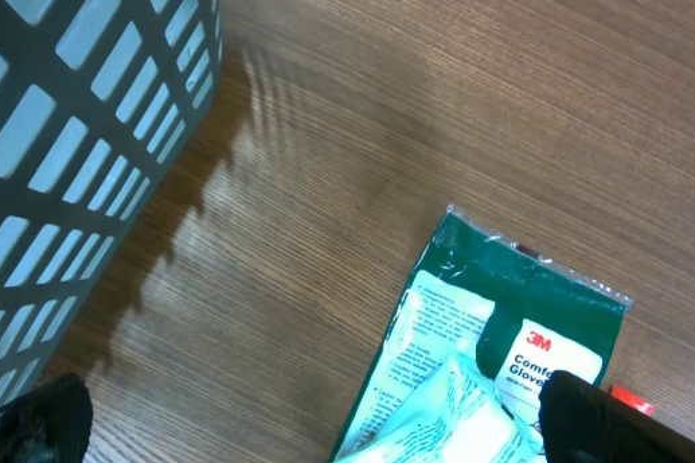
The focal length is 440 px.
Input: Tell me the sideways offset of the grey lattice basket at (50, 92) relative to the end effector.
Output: Roughly 7.4 centimeters left for the grey lattice basket at (50, 92).
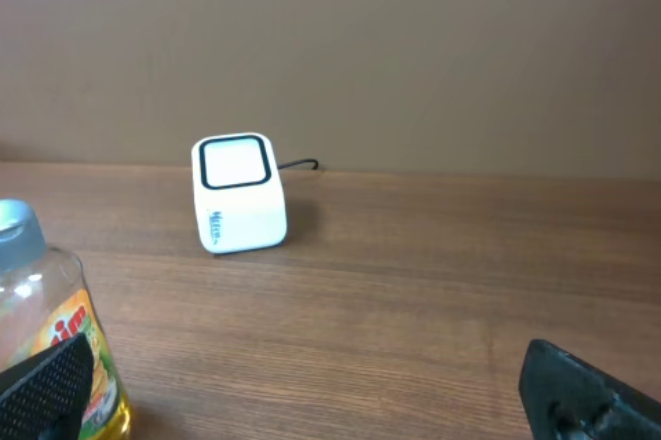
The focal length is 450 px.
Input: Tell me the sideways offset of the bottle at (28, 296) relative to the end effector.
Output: Roughly 13.5 centimeters left for the bottle at (28, 296).
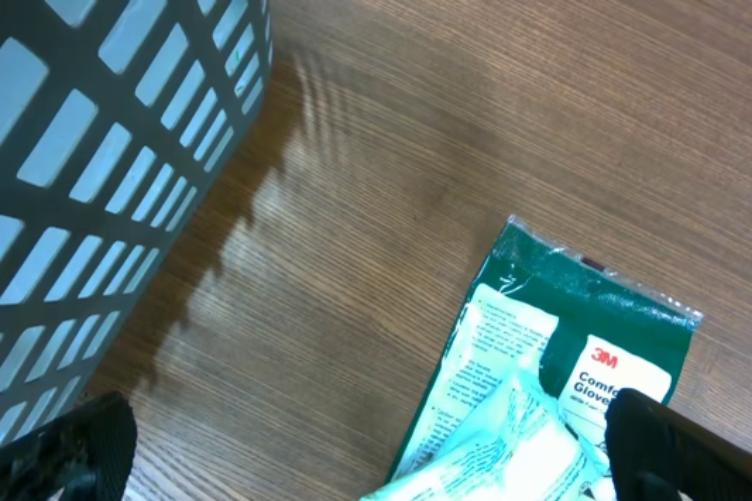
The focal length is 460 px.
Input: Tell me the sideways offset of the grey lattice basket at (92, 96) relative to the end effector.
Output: Roughly 7.4 centimeters left for the grey lattice basket at (92, 96).
